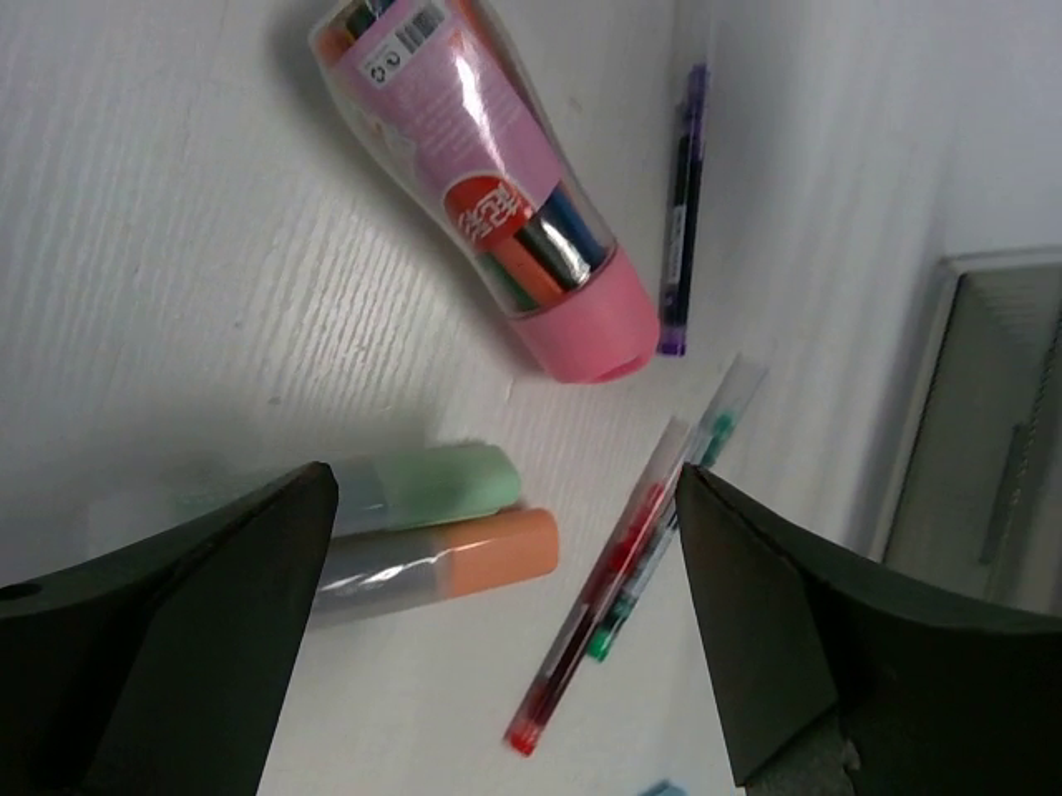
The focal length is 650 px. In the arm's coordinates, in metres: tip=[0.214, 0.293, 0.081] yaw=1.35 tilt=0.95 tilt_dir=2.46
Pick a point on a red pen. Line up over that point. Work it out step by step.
Red pen: pixel (657, 480)
Spot straight below the gripper: (399, 445)
Offset right in the picture ≈ 0.109 m
Offset up in the picture ≈ -0.021 m
Picture right, in the arm's axes = (cos(yaw), sin(yaw)) = (cos(1.35), sin(1.35)) = (0.219, 0.976)
Picture up, in the arm's axes = (-sin(yaw), cos(yaw)) = (-0.976, 0.219)
Move = offset right * picture right + offset up * picture up = 0.109 * (0.219, 0.976) + (-0.021) * (-0.976, 0.219) = (0.044, 0.102) m
New position = tip + move = (0.214, 0.293) + (0.044, 0.102) = (0.258, 0.395) m
Distance to move = sqrt(0.044^2 + 0.102^2) = 0.111 m
Already lined up (within 0.02 m)? 0.111 >= 0.02, so no
